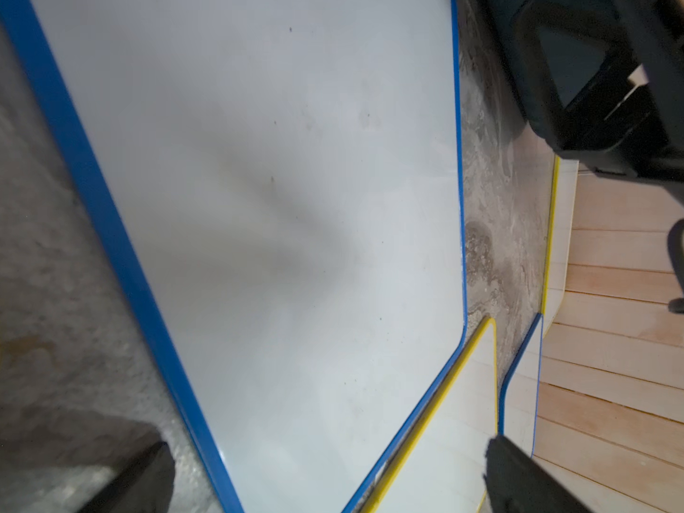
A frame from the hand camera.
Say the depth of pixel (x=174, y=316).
From the viewpoint of this photo, pixel (x=174, y=316) is 0.091m away.
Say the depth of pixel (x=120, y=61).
From the viewpoint of this photo, pixel (x=120, y=61) is 0.076m away.
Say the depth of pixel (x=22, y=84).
From the viewpoint of this photo, pixel (x=22, y=84) is 0.065m away.
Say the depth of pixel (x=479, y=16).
From the viewpoint of this photo, pixel (x=479, y=16) is 0.232m away.
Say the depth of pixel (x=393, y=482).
From the viewpoint of this photo, pixel (x=393, y=482) is 0.202m away.
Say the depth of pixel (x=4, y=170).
From the viewpoint of this photo, pixel (x=4, y=170) is 0.064m away.
